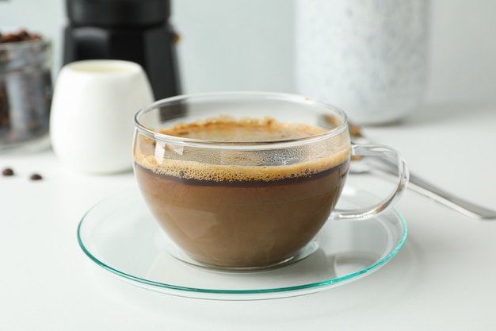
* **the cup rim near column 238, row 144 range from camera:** 445 millimeters.
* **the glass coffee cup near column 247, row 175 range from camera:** 446 millimeters.
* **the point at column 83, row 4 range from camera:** 685 millimeters.
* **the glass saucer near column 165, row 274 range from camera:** 462 millimeters.
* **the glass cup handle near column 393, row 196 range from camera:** 486 millimeters.
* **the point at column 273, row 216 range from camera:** 455 millimeters.
